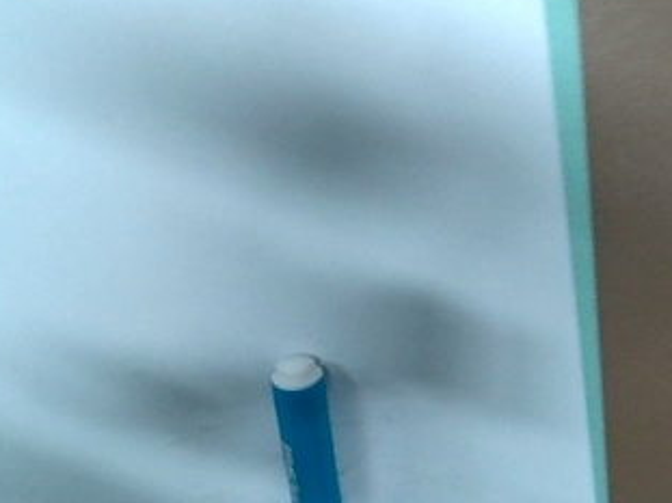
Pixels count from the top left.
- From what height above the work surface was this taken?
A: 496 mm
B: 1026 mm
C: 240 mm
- C
